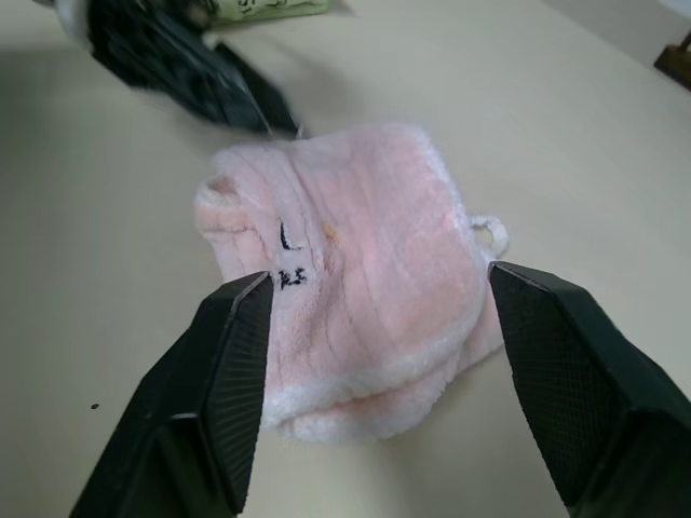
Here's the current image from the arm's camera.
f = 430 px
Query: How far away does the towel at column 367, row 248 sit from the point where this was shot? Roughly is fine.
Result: Estimated at 20 cm.
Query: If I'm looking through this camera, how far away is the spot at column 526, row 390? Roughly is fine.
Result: It's about 8 cm away.
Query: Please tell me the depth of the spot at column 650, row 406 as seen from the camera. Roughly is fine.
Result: Its depth is about 6 cm.
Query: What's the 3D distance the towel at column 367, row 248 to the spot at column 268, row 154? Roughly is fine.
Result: I'd say 7 cm.
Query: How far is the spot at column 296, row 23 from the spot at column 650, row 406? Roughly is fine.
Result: I get 43 cm.
